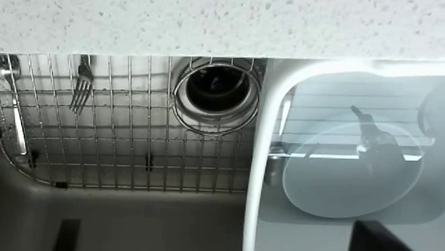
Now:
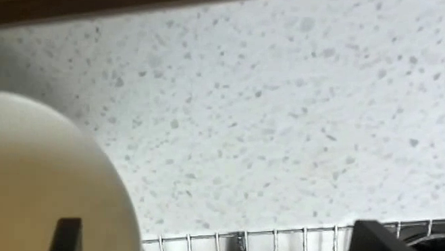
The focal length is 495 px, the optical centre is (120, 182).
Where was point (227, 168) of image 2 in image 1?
[8, 18]
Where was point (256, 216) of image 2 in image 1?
[28, 46]
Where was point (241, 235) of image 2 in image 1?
[85, 54]
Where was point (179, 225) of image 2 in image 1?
out of view
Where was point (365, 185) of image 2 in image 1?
[80, 34]
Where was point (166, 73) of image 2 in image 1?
out of view
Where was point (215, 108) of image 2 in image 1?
out of view
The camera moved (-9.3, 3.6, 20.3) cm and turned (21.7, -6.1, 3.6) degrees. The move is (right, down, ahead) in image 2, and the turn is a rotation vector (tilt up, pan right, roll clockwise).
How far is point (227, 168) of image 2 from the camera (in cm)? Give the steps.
Match in image 1: (8, 18)
Lens distortion: small
With the camera's turn undone = (8, 18) rotated by (-21.7, 6.1, -3.6) degrees = (63, 218)
Shift in x = 63 − 227 = -164 px
Pixels from centre = 63 − 120 = -57 px
Depth = (focal length × move right − pixels from centre × move ahead) ÷ shift = (495 × (-9.3) − (-57) × 20.3) ÷ (-164) = (-4603.5 − (-1157.1)) ÷ (-164) = -3446.4 ÷ (-164) = 21.0 cm
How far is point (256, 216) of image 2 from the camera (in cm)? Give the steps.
Match in image 1: (28, 46)
Lens distortion: small
With the camera's turn undone = (28, 46) rotated by (-21.7, 6.1, -3.6) degrees = (82, 242)
Shift in x = 82 − 256 = -174 px
Pixels from centre = 82 − 120 = -38 px
Depth = (focal length × move right − pixels from centre × move ahead) ÷ shift = (495 × (-9.3) − (-38) × 20.3) ÷ (-174) = (-4603.5 − (-771.4)) ÷ (-174) = -3832.1 ÷ (-174) = 22.0 cm
